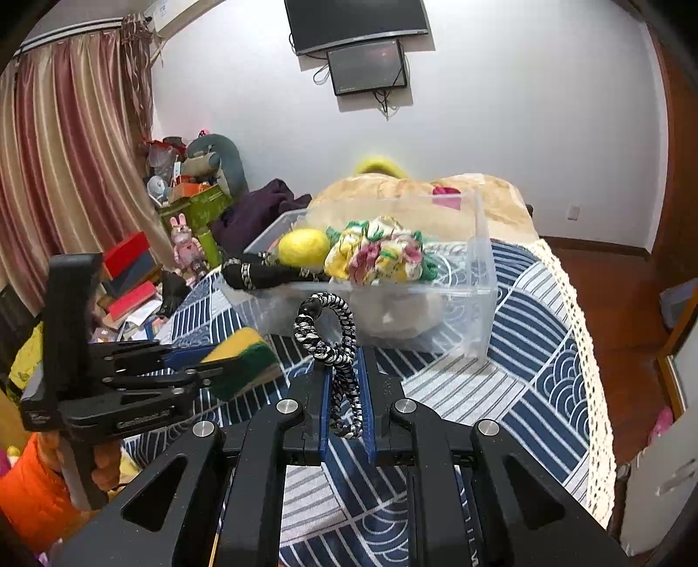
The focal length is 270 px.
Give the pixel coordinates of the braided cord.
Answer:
(332,345)

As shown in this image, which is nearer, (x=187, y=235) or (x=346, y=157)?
(x=187, y=235)

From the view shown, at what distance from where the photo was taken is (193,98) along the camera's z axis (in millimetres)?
1369

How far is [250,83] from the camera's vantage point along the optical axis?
1257 mm

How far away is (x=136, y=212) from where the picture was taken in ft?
4.508

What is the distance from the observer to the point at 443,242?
1.040 feet

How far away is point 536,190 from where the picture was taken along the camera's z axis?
120.5 centimetres

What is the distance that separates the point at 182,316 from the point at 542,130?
1.748 meters

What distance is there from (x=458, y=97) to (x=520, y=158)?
1.591ft

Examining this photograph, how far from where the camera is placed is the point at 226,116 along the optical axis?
1428 mm

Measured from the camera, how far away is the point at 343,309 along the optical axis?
0.392 ft

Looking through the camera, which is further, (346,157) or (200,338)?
(346,157)

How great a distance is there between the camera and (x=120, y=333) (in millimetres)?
664

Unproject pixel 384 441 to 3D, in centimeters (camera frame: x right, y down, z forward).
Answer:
(1.2, 4.2, 6.7)

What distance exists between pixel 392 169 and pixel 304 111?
2.054ft

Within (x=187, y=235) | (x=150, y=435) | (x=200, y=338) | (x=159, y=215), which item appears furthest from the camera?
(x=159, y=215)

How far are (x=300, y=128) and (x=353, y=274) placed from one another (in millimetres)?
1580

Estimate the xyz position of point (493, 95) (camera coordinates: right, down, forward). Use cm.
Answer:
(80.1, -102.1, 96.9)
